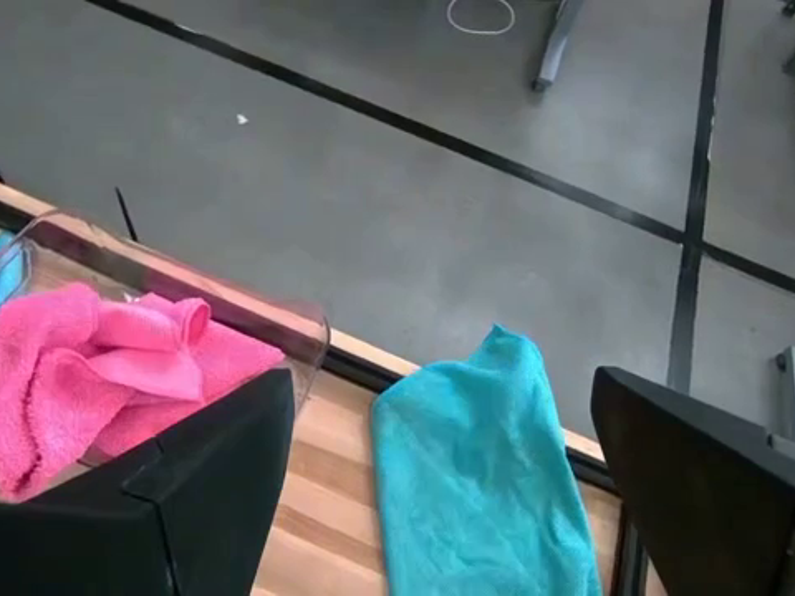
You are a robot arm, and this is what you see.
1. L/R offset to the pink towel seen at (103, 370) from the tips? Use centimetres. A rough figure will do.
left: 23 centimeters
2. Is the teal towel seen at (486, 535) at a distance of less than 27 centimeters from the tips of the gripper fingers? Reply YES or NO.
NO
3. How far in the gripper's pointing direction does the pink towel seen at (103, 370) lie beyond the fingertips? Use centimetres. A rough figure will do.
26 centimeters
